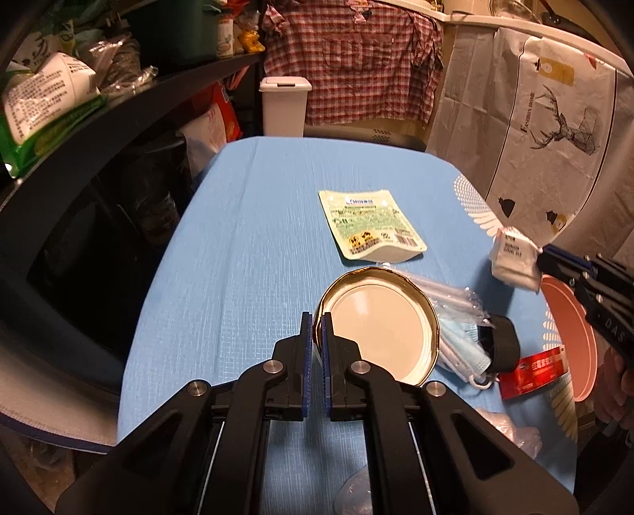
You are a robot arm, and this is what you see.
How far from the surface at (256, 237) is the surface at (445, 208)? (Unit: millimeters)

271

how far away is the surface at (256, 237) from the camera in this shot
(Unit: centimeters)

24.4

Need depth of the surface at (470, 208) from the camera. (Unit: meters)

0.334

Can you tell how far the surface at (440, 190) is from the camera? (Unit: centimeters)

35.4

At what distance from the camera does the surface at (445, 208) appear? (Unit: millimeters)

323

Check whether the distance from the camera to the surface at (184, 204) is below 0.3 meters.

Nope

